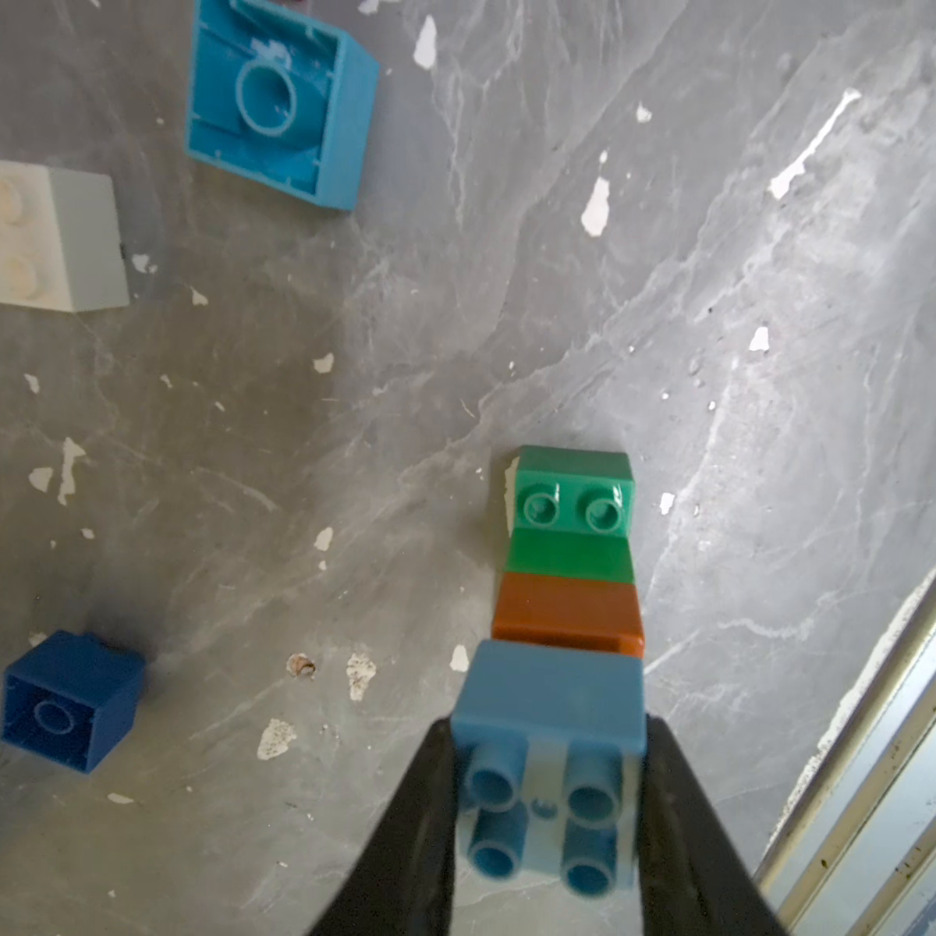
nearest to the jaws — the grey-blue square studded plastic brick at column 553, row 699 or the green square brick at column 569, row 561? the grey-blue square studded plastic brick
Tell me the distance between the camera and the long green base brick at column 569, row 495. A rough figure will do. 13 cm
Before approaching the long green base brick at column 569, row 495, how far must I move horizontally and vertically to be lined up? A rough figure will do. 1 cm right, 2 cm up
